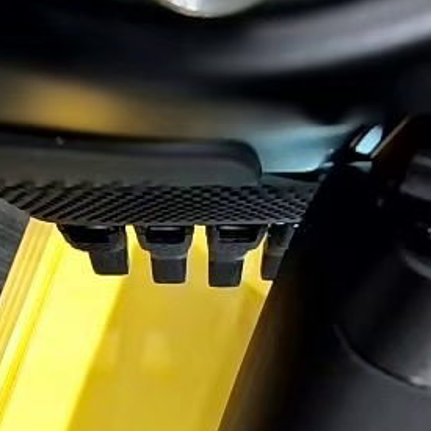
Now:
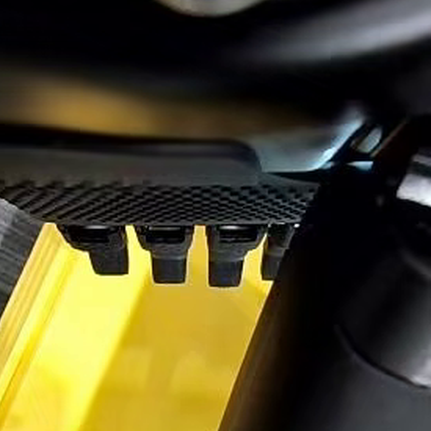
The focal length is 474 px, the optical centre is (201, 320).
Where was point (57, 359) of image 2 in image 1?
[49, 346]
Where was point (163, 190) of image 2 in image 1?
on the gripper
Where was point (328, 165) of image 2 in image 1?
on the gripper
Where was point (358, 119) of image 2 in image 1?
on the gripper
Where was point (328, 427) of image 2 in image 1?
on the gripper
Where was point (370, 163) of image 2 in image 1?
on the gripper
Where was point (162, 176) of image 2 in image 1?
on the gripper
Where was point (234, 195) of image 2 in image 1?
on the gripper
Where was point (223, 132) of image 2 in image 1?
on the gripper
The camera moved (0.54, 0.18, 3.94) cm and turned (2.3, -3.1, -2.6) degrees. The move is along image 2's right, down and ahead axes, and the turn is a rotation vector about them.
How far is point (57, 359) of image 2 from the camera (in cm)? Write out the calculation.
Match in image 1: (49, 346)
Lens distortion: small
Corrected for the turn = (49, 346) rotated by (-2.3, 3.1, 2.6) degrees = (75, 358)
Shift in x = 75 - 57 = 18 px
Pixels from centre = 75 - 201 = -126 px
Depth = (focal length · move right - pixels from centre · move ahead) / shift = (474 · 0.54 - (-126) · 3.94) / 18 = (255.96 - (-496.44)) / 18 = 752.4 / 18 = 41.8 cm
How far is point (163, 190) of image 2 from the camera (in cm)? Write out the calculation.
Match in image 1: it moves with the camera, so can't triangulate
Depth ≈ 8.5 cm
